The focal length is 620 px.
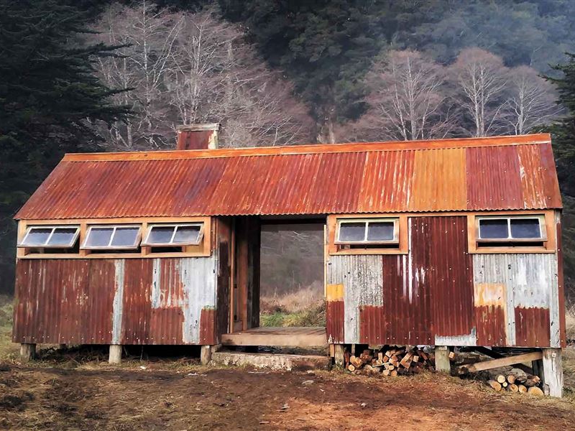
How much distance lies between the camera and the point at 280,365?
11222 millimetres

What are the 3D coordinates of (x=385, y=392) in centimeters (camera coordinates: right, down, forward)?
(150, 271, 952)

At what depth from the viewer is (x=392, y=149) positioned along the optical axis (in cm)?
1218

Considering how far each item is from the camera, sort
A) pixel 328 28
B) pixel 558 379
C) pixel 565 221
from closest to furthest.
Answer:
pixel 558 379
pixel 565 221
pixel 328 28

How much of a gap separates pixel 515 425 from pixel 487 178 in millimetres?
4530

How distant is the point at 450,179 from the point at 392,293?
2305mm

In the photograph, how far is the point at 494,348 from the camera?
11.3m

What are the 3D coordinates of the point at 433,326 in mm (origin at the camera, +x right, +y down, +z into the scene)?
(2427, 1852, 10368)

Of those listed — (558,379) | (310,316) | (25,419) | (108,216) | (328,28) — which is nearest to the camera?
(25,419)

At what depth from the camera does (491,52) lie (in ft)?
138

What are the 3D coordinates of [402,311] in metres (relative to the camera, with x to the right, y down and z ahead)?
(1.95, 1.63, 10.54)

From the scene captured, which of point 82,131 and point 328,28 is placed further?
point 328,28

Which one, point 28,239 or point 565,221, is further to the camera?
point 565,221

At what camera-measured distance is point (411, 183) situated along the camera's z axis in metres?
11.2

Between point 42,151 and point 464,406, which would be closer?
point 464,406

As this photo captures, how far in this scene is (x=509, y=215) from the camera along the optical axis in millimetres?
10270

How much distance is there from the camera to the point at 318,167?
12.3 m

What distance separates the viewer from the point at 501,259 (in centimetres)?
1023

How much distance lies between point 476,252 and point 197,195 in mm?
5229

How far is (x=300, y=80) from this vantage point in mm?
36305

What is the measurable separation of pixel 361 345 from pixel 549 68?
125 feet

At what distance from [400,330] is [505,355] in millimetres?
2113

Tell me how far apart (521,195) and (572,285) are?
1182 centimetres
